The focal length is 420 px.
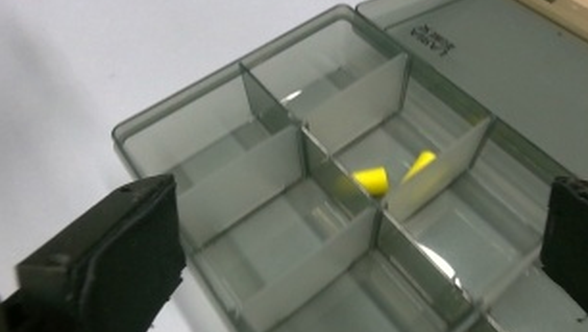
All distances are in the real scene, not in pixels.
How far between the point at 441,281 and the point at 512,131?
0.228ft

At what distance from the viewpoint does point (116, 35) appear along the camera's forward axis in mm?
277

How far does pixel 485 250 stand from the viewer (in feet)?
0.59

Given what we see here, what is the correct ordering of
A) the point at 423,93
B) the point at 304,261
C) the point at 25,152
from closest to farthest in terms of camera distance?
the point at 304,261 → the point at 423,93 → the point at 25,152

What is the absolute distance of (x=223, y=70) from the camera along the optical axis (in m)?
0.20

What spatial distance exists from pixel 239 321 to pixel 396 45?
0.14 metres

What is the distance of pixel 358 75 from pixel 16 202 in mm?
189

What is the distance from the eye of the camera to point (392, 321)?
167 millimetres

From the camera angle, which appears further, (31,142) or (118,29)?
(118,29)

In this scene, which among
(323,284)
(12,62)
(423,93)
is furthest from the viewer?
(12,62)

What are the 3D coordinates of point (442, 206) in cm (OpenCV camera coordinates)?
(7.0, 1.9, 19.1)

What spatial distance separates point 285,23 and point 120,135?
0.14 m

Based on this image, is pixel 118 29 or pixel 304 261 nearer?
pixel 304 261

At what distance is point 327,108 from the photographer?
18.1 centimetres

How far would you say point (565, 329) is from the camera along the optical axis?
0.519ft

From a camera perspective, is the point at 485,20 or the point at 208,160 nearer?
the point at 208,160

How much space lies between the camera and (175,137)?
203 millimetres

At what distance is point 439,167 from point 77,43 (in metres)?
0.24

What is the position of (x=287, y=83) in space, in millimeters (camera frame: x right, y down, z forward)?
(-3, -44, 225)

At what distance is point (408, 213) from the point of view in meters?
0.18

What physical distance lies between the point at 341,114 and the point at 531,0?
0.17 meters

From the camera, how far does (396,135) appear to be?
0.22 metres

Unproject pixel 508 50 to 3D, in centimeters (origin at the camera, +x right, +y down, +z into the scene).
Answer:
(12.8, -6.9, 23.9)
